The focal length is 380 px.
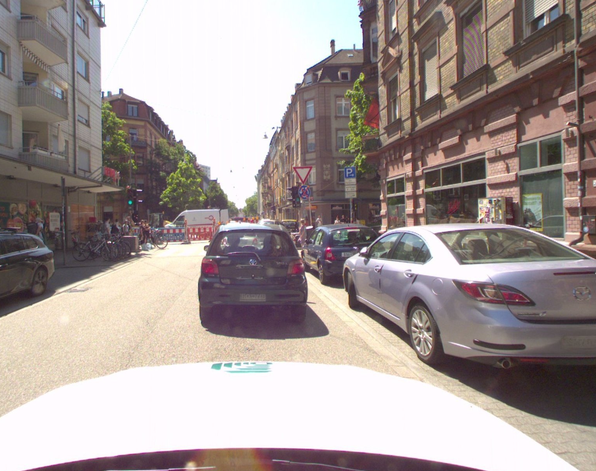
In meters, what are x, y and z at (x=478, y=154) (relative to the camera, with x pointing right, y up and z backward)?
(4.85, 2.22, -11.34)

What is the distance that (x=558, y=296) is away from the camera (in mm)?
4067

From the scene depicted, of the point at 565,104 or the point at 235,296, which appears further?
the point at 565,104

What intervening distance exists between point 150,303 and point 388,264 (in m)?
4.30

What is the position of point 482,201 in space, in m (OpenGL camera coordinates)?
(4.63, 0.90, -10.68)

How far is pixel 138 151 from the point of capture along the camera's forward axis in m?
48.6

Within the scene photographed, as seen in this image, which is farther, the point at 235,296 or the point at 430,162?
the point at 430,162

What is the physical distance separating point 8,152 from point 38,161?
4.03 ft

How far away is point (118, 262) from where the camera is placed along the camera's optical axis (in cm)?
1393

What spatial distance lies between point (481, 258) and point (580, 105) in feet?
19.0

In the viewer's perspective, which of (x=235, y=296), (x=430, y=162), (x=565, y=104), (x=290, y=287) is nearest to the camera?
(x=235, y=296)

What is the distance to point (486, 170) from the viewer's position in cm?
1114

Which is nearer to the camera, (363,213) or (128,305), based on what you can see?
(128,305)

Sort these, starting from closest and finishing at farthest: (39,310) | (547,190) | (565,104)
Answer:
(39,310)
(565,104)
(547,190)

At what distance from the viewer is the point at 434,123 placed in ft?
43.9

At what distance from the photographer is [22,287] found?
7.13 metres

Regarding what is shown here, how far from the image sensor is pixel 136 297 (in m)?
7.37

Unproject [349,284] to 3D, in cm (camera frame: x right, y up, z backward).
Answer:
(86, -85, -707)

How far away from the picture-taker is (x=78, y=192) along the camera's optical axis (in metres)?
19.4

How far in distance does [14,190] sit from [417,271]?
1679 cm

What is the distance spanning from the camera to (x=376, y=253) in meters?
5.88

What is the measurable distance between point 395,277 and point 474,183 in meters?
7.91

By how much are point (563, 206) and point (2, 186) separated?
707 inches
